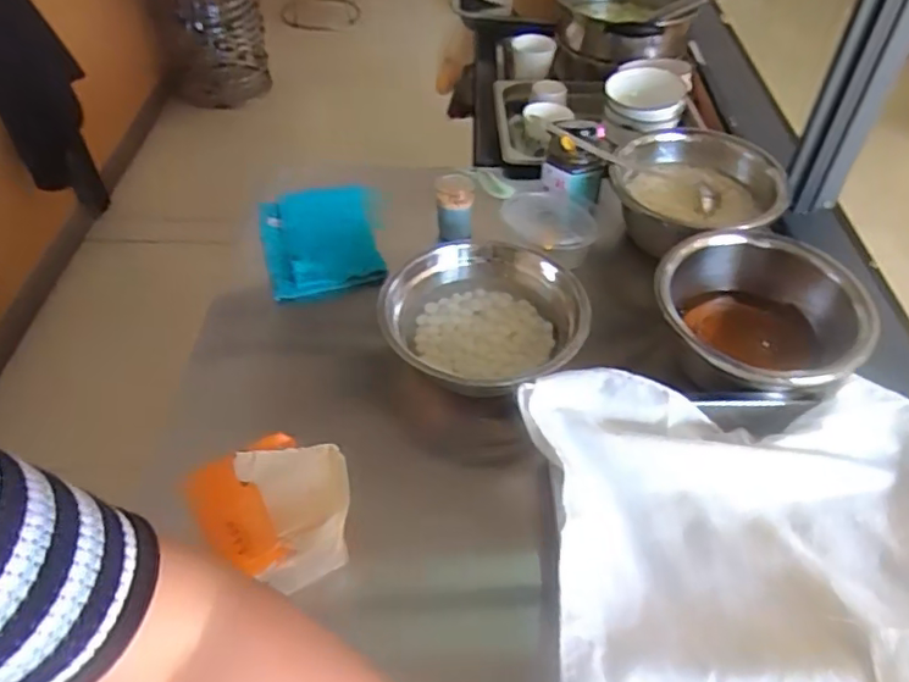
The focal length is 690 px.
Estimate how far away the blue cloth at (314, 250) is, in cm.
86.4
